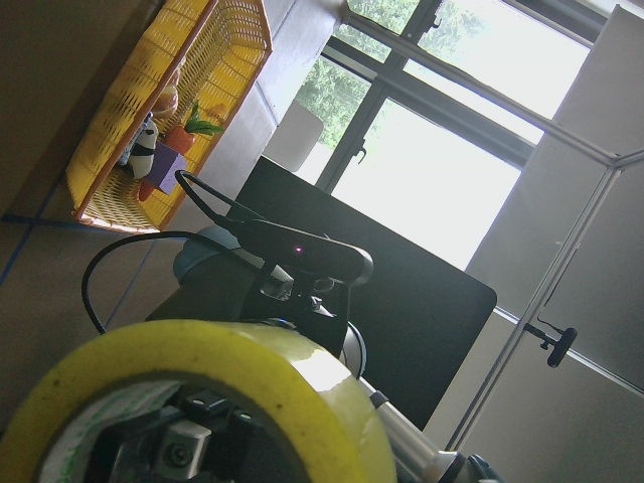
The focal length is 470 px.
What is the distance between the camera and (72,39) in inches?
19.47

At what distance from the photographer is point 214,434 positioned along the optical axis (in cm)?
19.5

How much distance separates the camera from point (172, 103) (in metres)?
0.647

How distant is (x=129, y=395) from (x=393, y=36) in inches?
54.78

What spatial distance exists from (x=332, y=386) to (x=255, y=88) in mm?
994

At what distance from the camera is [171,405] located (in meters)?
0.196

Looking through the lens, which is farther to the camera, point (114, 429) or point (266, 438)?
point (266, 438)

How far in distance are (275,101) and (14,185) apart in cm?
82.3

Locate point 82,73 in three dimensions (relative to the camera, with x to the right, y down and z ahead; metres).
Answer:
(-0.275, -0.195, 0.534)

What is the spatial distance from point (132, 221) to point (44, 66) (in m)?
0.285

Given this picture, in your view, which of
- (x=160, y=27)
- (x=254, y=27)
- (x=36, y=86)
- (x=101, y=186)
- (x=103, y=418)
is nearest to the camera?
(x=103, y=418)

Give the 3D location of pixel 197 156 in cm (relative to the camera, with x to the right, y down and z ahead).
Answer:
(-22.4, -15.8, 84.1)

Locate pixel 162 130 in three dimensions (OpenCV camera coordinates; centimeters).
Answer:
(-25.8, -18.4, 75.6)

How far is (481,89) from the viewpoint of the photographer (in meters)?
1.345

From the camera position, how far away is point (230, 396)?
0.538 feet

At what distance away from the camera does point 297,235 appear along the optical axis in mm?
324

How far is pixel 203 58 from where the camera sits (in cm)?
76.1

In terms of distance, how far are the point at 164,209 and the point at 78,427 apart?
69.2cm

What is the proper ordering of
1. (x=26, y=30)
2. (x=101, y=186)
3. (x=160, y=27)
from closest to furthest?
(x=26, y=30), (x=160, y=27), (x=101, y=186)

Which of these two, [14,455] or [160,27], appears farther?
[160,27]

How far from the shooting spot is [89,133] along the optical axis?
579 mm

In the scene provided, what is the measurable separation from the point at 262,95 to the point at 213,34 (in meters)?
0.385

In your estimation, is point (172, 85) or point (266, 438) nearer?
point (266, 438)
